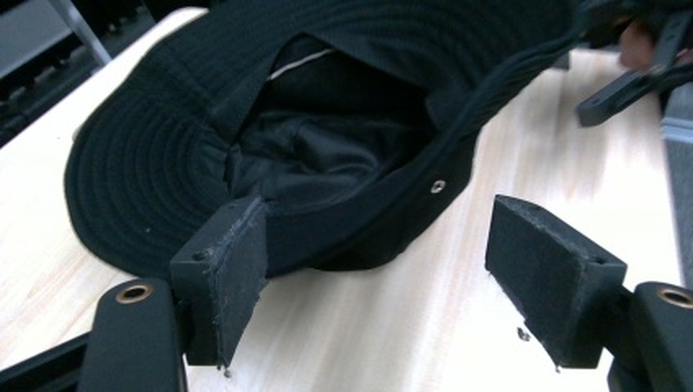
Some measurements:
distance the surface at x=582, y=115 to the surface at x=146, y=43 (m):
0.51
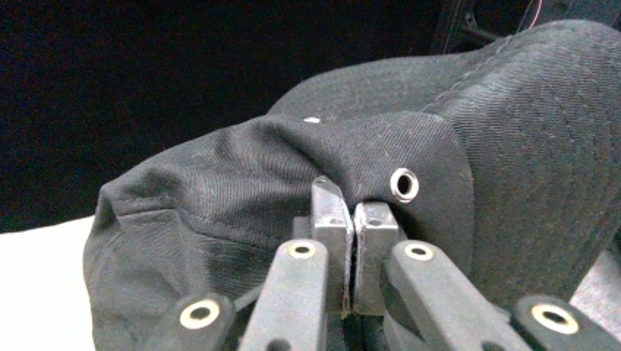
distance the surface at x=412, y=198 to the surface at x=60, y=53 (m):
0.94
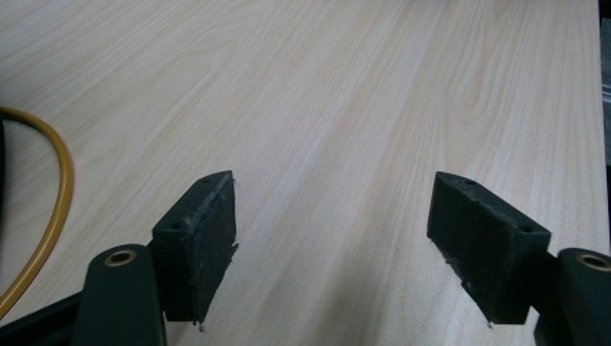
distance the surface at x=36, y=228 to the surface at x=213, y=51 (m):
0.15
